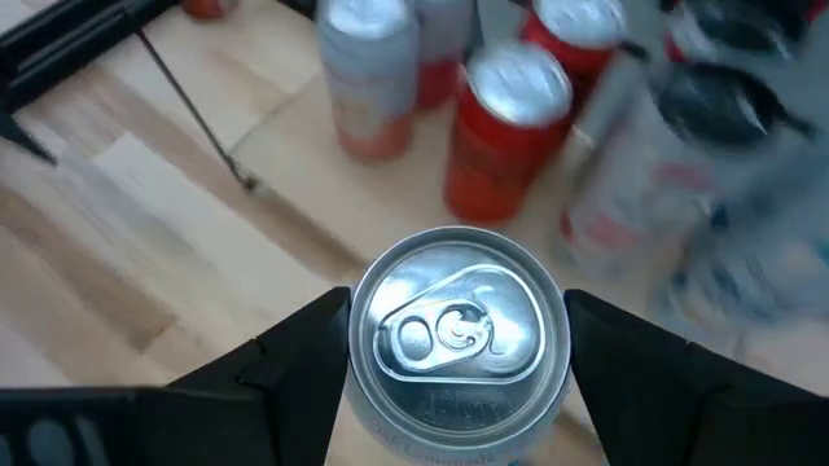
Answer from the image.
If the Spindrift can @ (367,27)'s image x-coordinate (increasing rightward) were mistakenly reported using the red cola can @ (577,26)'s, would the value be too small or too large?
too large
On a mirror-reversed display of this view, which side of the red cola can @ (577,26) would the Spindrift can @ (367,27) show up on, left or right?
right
